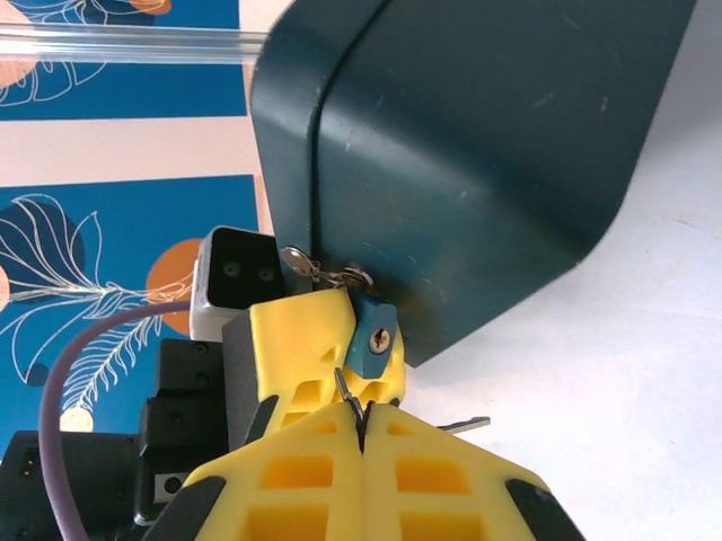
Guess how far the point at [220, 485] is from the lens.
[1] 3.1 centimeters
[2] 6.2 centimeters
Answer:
2
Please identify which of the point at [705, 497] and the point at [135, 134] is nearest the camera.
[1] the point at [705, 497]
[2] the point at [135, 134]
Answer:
1
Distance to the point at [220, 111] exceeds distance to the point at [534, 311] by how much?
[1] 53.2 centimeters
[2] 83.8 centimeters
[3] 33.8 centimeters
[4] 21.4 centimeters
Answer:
1
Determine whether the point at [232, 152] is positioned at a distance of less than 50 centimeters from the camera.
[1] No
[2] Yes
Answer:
1
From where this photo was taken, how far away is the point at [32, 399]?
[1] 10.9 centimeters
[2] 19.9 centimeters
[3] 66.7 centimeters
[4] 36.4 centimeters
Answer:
3
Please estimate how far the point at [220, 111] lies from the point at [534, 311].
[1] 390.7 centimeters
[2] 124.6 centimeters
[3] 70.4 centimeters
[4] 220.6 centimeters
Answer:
3
